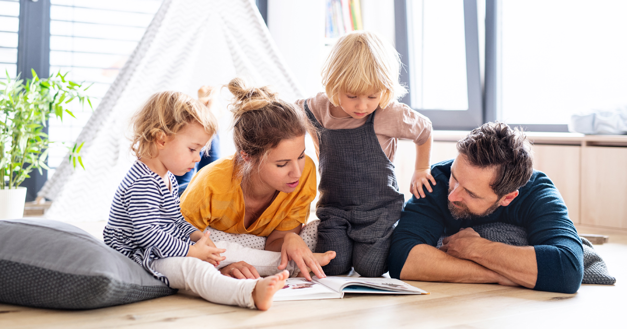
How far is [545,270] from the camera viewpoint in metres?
1.30

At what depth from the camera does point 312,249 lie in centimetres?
164

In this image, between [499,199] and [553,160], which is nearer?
[499,199]

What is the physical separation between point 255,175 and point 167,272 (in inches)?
15.8

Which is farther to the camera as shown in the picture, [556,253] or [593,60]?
[593,60]

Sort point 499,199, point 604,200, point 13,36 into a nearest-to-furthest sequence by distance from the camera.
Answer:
1. point 499,199
2. point 604,200
3. point 13,36

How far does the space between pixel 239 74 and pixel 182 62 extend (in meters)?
0.79

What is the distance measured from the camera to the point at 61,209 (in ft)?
8.07

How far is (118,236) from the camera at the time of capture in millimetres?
1288

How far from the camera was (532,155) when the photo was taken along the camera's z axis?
140 centimetres

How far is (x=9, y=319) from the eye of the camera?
104cm

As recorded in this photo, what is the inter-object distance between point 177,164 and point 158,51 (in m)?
1.57

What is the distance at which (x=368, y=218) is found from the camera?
1.60 metres

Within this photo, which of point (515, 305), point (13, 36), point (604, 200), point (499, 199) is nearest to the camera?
point (515, 305)

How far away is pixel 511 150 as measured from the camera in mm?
1363

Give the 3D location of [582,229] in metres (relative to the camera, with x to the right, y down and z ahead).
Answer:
(1.31, 0.32, 2.46)

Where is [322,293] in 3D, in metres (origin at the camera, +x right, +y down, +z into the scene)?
(0.02, 0.32, 1.24)

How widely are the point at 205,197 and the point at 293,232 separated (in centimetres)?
32

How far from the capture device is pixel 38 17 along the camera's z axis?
2871 mm

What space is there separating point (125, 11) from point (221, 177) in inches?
81.3

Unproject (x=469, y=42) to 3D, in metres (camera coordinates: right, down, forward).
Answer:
(0.93, -0.73, 3.02)

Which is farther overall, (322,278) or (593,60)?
(593,60)

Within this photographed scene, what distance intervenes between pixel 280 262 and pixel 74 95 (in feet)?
5.40
